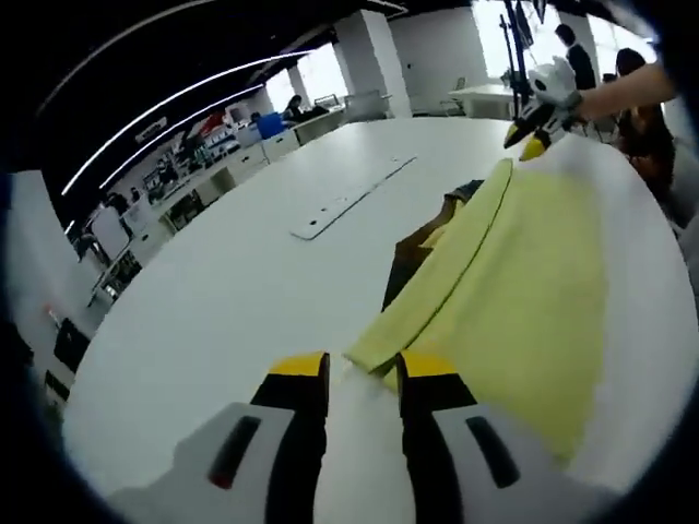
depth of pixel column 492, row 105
160.1 cm, roughly.

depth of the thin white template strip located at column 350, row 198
36.6 cm, roughly.

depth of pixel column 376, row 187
37.6 cm, roughly.

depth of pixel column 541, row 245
18.4 cm, roughly.

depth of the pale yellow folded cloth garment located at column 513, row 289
16.3 cm, roughly.

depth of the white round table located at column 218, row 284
29.9 cm, roughly.

